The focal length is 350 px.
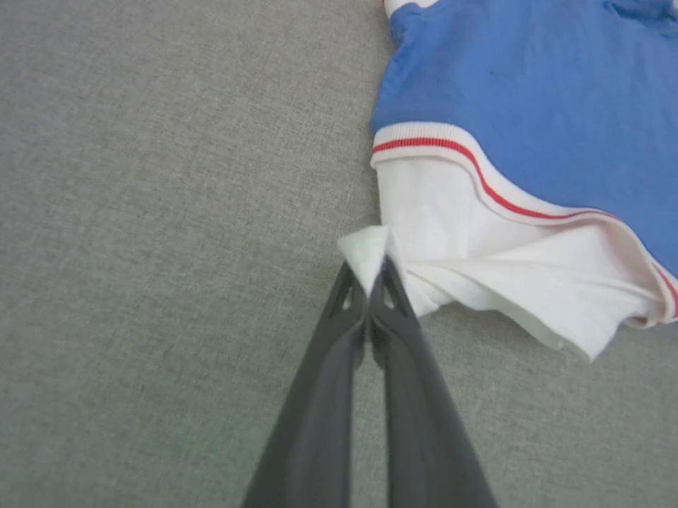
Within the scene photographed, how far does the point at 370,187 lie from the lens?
0.477ft

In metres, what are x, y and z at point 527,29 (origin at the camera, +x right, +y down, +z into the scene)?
(0.109, -0.131, 0.185)

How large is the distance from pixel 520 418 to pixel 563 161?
124 mm

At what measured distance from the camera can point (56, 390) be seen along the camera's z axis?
0.109m

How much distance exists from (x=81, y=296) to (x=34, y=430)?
0.138 feet

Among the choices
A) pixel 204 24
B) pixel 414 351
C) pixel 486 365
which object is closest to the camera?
pixel 414 351

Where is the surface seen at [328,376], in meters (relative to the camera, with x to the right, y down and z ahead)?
(-0.002, 0.024, 0.068)

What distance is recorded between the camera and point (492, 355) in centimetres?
13.7

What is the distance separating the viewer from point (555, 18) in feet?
0.643

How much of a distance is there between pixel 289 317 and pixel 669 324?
0.182m

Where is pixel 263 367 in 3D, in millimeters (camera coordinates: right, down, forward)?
(-26, 40, 122)

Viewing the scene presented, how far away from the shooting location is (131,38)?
14.6cm

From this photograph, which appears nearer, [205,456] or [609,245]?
[205,456]

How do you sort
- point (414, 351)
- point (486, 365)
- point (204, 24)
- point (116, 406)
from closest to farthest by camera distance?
point (414, 351), point (116, 406), point (486, 365), point (204, 24)

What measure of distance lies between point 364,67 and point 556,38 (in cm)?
12.5

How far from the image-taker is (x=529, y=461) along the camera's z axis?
0.422 ft

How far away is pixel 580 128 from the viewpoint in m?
0.176

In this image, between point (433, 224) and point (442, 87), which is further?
point (442, 87)

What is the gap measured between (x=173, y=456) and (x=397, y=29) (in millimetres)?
205

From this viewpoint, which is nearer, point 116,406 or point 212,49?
point 116,406

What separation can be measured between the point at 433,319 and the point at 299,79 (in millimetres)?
123

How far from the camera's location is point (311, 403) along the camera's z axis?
6.3 cm

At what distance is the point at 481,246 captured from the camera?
0.138 meters
